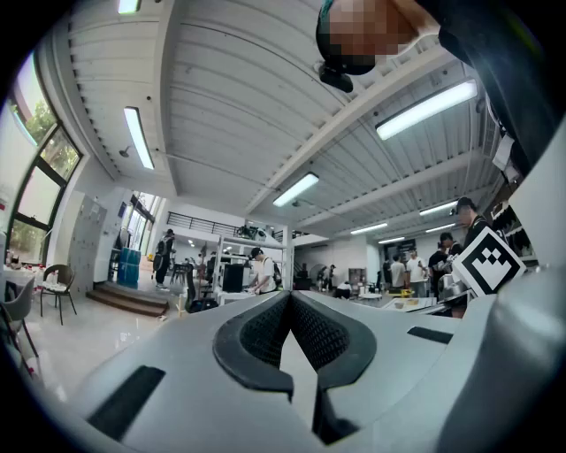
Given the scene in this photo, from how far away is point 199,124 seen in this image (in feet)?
4.291

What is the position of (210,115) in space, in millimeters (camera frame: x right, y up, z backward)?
(-918, 1354, -1219)

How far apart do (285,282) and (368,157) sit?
3.707 m

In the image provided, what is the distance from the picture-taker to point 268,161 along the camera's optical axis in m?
2.031

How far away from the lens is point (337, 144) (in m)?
1.638

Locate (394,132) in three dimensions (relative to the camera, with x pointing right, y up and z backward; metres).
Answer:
(1.101, 0.953, -0.954)

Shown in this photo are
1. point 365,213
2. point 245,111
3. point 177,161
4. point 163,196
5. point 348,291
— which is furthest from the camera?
point 348,291

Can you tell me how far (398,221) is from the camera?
357.5 cm

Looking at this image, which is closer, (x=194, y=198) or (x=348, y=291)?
(x=194, y=198)

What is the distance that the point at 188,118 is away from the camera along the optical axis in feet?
3.907

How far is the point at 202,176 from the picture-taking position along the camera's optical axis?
236.3 centimetres

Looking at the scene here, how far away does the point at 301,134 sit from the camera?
1531 millimetres

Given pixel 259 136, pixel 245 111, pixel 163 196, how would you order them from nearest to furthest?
pixel 245 111, pixel 259 136, pixel 163 196

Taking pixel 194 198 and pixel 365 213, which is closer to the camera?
pixel 194 198

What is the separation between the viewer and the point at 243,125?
4.602ft

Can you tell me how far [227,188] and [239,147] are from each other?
1.232m

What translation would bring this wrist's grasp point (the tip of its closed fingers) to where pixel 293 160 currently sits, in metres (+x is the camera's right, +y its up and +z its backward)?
(0.102, 1.022, -1.731)

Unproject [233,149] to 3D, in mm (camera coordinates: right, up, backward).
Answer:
(-790, 1168, -1774)

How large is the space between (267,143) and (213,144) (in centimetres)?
81.6

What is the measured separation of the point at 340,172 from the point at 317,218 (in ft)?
6.354

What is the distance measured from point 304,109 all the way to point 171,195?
3.426m

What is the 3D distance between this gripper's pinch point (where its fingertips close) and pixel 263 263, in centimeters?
234.3

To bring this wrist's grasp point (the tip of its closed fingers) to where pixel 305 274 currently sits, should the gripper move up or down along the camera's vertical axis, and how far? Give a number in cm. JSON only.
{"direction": "down", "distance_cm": 118.9}

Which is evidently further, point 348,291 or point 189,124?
point 348,291

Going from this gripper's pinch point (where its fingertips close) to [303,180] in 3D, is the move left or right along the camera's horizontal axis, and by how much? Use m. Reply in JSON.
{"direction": "right", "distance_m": 0.262}

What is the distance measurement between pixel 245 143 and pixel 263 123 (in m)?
0.435

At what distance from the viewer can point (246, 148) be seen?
177.2 cm
